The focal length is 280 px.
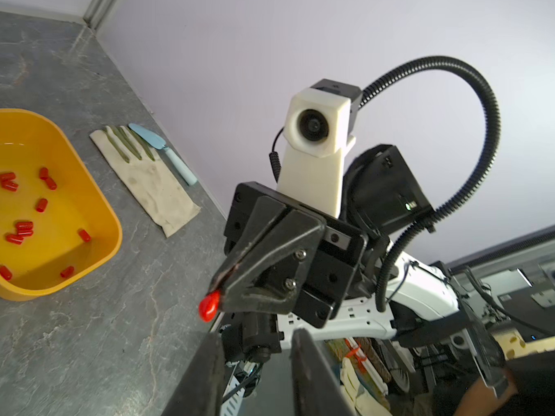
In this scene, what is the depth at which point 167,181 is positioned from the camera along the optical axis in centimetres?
62.2

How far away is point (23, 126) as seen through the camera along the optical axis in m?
0.375

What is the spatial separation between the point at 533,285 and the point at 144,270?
2.708 feet

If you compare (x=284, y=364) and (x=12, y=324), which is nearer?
(x=12, y=324)

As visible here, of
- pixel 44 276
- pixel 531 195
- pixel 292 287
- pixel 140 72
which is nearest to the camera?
pixel 292 287

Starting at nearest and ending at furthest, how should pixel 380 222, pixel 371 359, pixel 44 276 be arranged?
pixel 380 222, pixel 44 276, pixel 371 359

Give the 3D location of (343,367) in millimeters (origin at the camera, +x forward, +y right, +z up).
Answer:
(789, 173, -398)

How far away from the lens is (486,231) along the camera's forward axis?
67.3cm

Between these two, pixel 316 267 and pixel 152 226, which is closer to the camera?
pixel 316 267

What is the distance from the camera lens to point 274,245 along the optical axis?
0.483 ft

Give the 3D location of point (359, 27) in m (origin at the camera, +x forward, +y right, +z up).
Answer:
(0.570, 0.166, 0.351)

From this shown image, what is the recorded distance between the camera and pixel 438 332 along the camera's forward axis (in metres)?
0.421

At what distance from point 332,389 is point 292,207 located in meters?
0.107

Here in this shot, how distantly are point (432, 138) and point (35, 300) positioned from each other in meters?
0.752

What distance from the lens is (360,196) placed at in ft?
0.741

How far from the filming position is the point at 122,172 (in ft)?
1.733

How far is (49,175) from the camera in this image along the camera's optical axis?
0.415 metres

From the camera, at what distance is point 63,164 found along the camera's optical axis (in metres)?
0.409

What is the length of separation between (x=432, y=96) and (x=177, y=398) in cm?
67.6

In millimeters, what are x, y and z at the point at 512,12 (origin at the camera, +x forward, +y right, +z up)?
(516, 417, 329)

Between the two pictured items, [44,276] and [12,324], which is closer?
[12,324]

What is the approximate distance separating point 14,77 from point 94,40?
267mm

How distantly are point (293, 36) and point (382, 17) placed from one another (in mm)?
179
